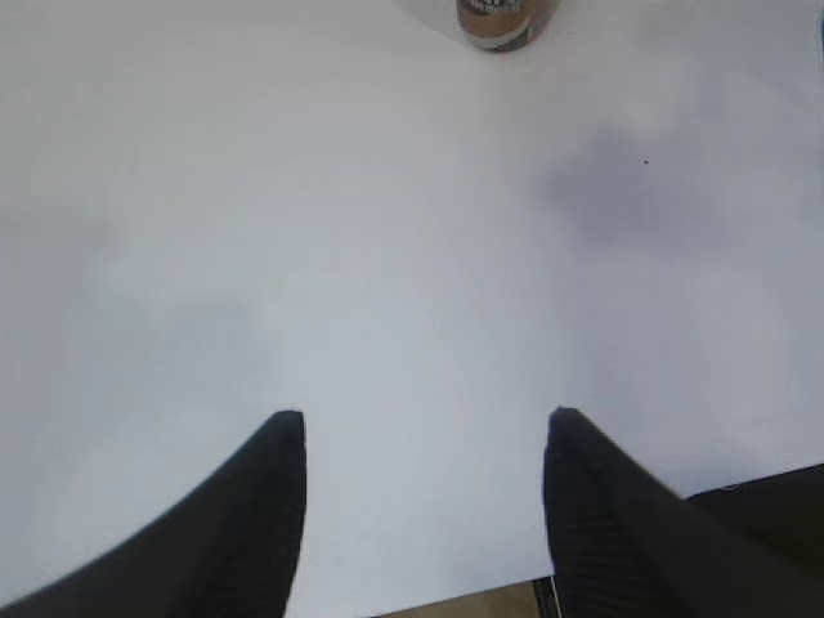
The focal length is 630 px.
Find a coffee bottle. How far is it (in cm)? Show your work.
Location: (496, 25)
Endpoints: (461, 25), (545, 25)
Size in pixels = 545 - 461 = 84 px
Actual size ≈ 5.3 cm
Distance = focal length × actual size / size in pixels = 630 × 5.3 / 84 = 39.8 cm
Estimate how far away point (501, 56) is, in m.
0.41
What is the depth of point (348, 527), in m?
0.38
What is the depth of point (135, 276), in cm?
41.4
